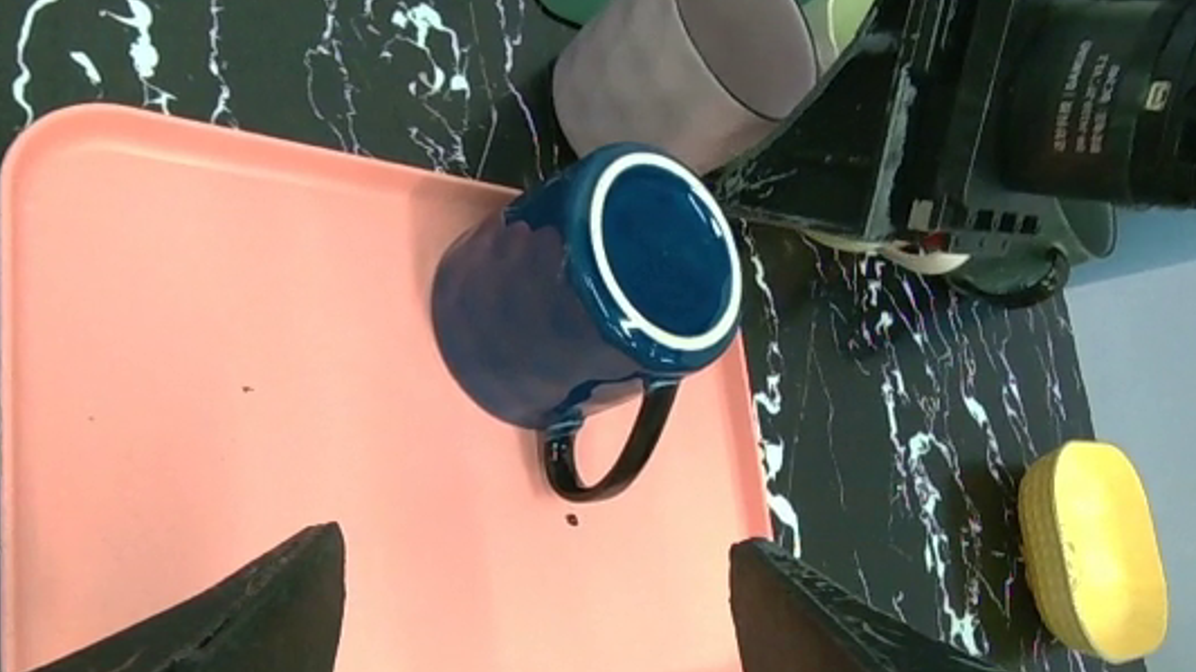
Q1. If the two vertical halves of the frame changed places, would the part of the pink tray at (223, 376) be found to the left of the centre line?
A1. no

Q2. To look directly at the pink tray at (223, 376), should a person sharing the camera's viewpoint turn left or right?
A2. left

